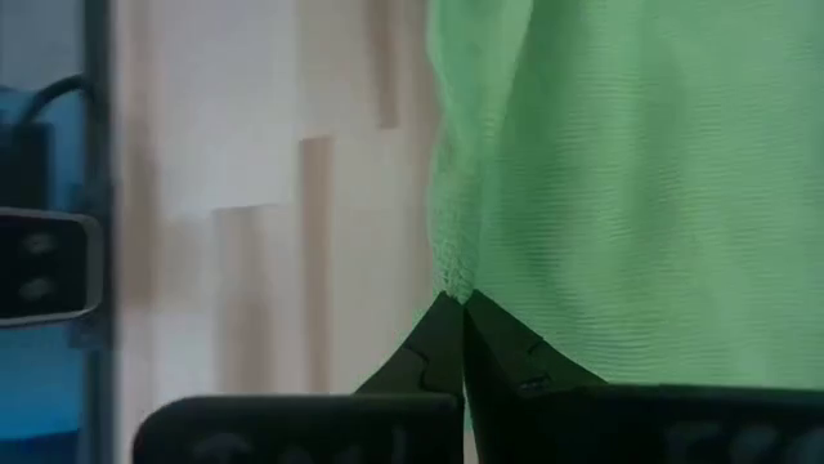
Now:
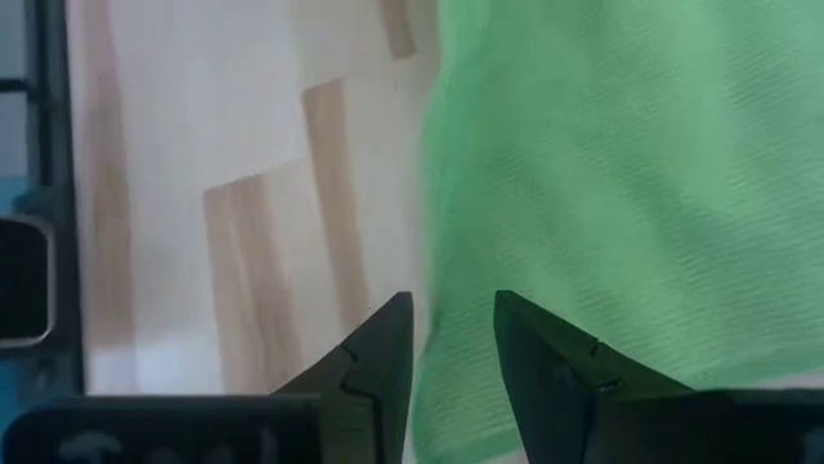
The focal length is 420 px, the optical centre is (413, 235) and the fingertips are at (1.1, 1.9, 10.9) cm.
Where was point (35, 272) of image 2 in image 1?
[80, 259]
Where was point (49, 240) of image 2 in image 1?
[91, 232]
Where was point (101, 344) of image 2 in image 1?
[130, 304]
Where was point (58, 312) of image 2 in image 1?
[102, 289]
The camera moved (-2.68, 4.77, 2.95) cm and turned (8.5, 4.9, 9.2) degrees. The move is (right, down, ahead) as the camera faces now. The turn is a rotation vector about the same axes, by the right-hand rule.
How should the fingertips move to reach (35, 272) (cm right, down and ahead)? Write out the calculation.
Match in image 1: (80, 259)
Lens distortion: small
Corrected for the turn = (80, 259) rotated by (-8.5, -4.9, -9.2) degrees = (20, 389)
Parallax in y = 389 − 272 = 117 px
Pixels from centre = 389 − 235 = 154 px
Depth = (focal length × move down − pixels from centre × move ahead) ÷ parallax = (420 × 4.77 − 154 × 2.95) ÷ 117 = (2003.4 − 454.3) ÷ 117 = 1549.1 ÷ 117 = 13.2 cm
Right of the camera = (x − centre x) × depth ÷ focal length = (35 − 413) × 13.2 ÷ 420 = -11.9 cm
Down from the camera = (y − centre y) × depth ÷ focal length = (272 − 235) × 13.2 ÷ 420 = 1.2 cm
Offset = (right, down, depth) − fingertips = (-11.9, 1.2, 13.2) − (1.1, 1.9, 10.9) = (-13.0, -0.7, 2.3) cm
If I closed now, would that point be between the fingertips? no
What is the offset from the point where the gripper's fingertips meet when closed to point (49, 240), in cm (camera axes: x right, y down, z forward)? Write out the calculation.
Match in image 1: (91, 232)
Lens distortion: small
Corrected for the turn = (91, 232) rotated by (-8.5, -4.9, -9.2) degrees = (32, 357)
Parallax in y = 357 − 240 = 117 px
Pixels from centre = 357 − 235 = 122 px
Depth = (focal length × move down − pixels from centre × move ahead) ÷ parallax = (420 × 4.77 − 122 × 2.95) ÷ 117 = (2003.4 − 359.9) ÷ 117 = 1643.5 ÷ 117 = 14.0 cm
Right of the camera ≈ -12.3 cm
Down from the camera ≈ 0.2 cm
Offset = (right, down, depth) − fingertips = (-12.3, 0.2, 14.0) − (1.1, 1.9, 10.9) = (-13.4, -1.7, 3.1) cm
If I closed now, would that point be between the fingertips? no
